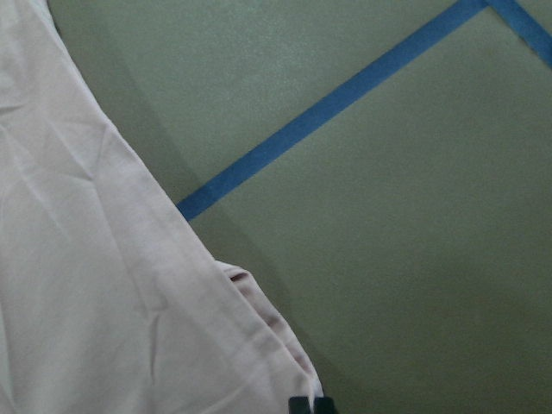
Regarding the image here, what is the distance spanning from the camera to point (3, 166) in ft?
0.614

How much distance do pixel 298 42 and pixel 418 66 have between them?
56 millimetres

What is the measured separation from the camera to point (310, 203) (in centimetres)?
17.2

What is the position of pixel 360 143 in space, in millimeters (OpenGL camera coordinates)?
(36, 27, -174)

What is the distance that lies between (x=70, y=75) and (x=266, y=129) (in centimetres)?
10.1

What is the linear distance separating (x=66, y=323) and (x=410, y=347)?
0.143 metres

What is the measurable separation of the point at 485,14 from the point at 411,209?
0.310 feet

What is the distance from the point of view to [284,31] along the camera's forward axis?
0.189 metres

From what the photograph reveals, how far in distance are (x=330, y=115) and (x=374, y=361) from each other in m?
0.105

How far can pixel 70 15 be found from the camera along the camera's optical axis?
0.206 metres

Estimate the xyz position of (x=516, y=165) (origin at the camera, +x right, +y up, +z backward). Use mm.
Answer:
(98, 17, -164)

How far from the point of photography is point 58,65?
196 millimetres

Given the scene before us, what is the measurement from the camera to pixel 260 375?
0.505ft

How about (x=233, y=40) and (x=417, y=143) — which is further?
(x=233, y=40)

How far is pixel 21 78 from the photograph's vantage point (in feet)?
0.648

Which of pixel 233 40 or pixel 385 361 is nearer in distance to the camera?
pixel 385 361

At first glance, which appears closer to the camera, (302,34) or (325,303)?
(325,303)

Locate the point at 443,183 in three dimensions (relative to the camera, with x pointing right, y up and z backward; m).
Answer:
(0.069, 0.009, -0.166)

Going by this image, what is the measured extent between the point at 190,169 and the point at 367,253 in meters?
0.087

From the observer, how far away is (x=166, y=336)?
0.534 ft

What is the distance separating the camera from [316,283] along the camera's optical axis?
0.542 ft
